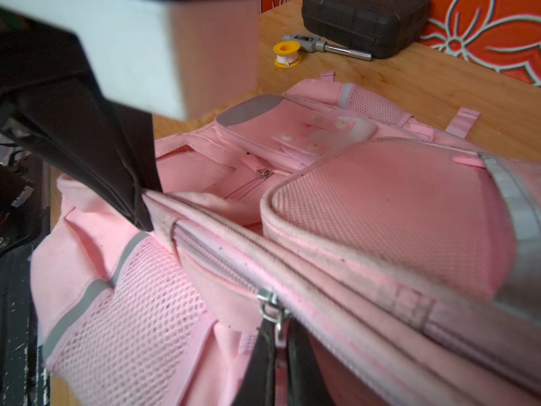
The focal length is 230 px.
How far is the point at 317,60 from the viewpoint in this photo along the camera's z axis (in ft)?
1.520

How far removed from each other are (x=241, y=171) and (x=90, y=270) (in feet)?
0.411

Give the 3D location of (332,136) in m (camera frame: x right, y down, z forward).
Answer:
(0.068, -0.068, 0.244)

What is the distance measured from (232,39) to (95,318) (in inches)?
5.92

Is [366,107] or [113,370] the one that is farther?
[366,107]

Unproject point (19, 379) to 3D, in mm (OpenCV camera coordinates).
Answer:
(-249, 165, 245)

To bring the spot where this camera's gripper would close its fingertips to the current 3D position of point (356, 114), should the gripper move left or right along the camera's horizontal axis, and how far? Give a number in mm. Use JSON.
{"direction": "right", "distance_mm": 106}

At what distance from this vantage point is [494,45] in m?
0.365

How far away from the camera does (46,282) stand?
0.158 m

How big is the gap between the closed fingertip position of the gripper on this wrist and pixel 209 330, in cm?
3.6

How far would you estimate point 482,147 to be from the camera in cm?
28.2

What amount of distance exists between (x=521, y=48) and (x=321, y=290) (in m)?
0.538

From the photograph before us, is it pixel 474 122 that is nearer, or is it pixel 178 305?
pixel 178 305

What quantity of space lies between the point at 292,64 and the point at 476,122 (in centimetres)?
33.8

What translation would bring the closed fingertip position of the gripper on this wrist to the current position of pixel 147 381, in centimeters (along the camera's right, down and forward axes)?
(-6.0, 3.0, 1.5)

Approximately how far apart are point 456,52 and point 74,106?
1.959ft

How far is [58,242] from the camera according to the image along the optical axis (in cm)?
17.2

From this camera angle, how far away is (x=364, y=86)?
393 millimetres

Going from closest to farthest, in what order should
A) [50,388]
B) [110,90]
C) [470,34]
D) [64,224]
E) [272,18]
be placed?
[110,90]
[64,224]
[50,388]
[470,34]
[272,18]

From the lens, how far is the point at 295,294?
80 millimetres

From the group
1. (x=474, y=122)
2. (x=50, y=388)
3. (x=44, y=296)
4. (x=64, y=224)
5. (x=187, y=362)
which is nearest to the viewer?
(x=187, y=362)

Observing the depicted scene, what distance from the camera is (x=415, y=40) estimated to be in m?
0.446

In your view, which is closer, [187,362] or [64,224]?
[187,362]

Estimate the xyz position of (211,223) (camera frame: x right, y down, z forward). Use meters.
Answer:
(-0.024, 0.008, 0.096)

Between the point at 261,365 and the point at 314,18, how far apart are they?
23.80 inches

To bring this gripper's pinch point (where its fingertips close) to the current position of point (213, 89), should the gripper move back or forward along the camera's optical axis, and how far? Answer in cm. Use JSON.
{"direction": "back", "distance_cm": 4.4}

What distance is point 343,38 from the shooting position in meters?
0.457
